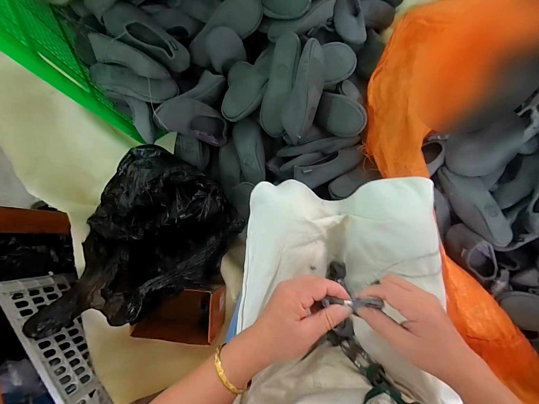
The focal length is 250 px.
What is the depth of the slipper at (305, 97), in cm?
63.1
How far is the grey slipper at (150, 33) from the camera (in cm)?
67.7
